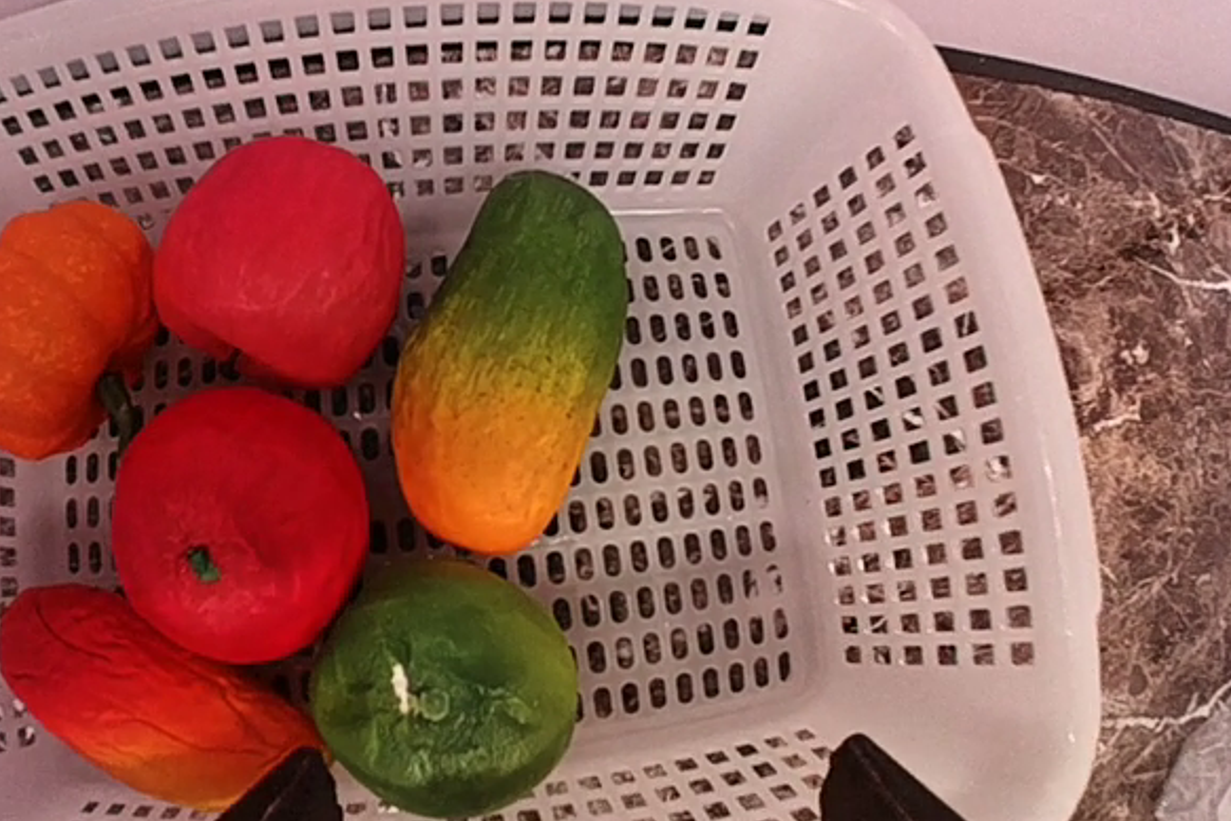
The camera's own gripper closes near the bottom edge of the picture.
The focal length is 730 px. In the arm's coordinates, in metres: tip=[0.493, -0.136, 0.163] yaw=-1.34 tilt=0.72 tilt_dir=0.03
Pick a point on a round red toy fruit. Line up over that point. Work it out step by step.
Round red toy fruit: pixel (239, 513)
Going straight down, the gripper lands at: (526, 709)
Gap right in the image ≈ -0.071 m
Gap up in the image ≈ 0.047 m
Image right, in the arm's axes = (cos(yaw), sin(yaw)) = (cos(-1.34), sin(-1.34)) = (0.229, -0.973)
Image up, in the arm's axes = (-sin(yaw), cos(yaw)) = (0.973, 0.229)
Move = gap right * image right + gap up * image up = -0.071 * (0.229, -0.973) + 0.047 * (0.973, 0.229) = (0.029, 0.080) m
New position = tip + move = (0.493, -0.136) + (0.029, 0.080) = (0.522, -0.056) m
Length of the move = sqrt(0.029^2 + 0.080^2) = 0.085 m
Lined up to begin with (within 0.02 m)? 0.085 >= 0.02, so no
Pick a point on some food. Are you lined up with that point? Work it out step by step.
Food: pixel (446, 672)
Going straight down, the gripper lands at: (526, 709)
Gap right in the image ≈ -0.020 m
Gap up in the image ≈ 0.010 m
Image right, in the arm's axes = (cos(yaw), sin(yaw)) = (cos(-1.34), sin(-1.34)) = (0.229, -0.973)
Image up, in the arm's axes = (-sin(yaw), cos(yaw)) = (0.973, 0.229)
Move = gap right * image right + gap up * image up = -0.020 * (0.229, -0.973) + 0.010 * (0.973, 0.229) = (0.005, 0.022) m
New position = tip + move = (0.493, -0.136) + (0.005, 0.022) = (0.498, -0.114) m
Length of the move = sqrt(0.005^2 + 0.022^2) = 0.023 m
Lined up (within 0.02 m)? 0.023 >= 0.02, so no
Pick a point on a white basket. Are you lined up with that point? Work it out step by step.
White basket: pixel (822, 537)
Going straight down, the gripper lands at: (526, 709)
Gap right in the image ≈ 0.106 m
Gap up in the image ≈ 0.046 m
Image right, in the arm's axes = (cos(yaw), sin(yaw)) = (cos(-1.34), sin(-1.34)) = (0.229, -0.973)
Image up, in the arm's axes = (-sin(yaw), cos(yaw)) = (0.973, 0.229)
Move = gap right * image right + gap up * image up = 0.106 * (0.229, -0.973) + 0.046 * (0.973, 0.229) = (0.069, -0.093) m
New position = tip + move = (0.493, -0.136) + (0.069, -0.093) = (0.562, -0.229) m
Length of the move = sqrt(0.069^2 + (-0.093)^2) = 0.116 m
Lined up (within 0.02 m)? 0.116 >= 0.02, so no
